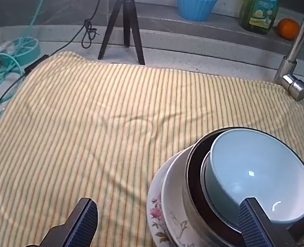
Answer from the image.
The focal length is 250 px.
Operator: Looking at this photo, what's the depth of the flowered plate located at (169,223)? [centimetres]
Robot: Approximately 23.9 cm.
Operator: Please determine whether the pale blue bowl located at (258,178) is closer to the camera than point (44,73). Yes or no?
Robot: Yes.
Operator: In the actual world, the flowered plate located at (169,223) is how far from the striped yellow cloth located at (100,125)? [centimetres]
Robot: Approximately 20.9 cm.
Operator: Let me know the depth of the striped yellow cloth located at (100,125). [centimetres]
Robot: Approximately 39.5 cm.
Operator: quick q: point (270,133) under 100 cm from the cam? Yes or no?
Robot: Yes.
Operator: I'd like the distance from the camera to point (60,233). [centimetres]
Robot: Approximately 8.6 cm.
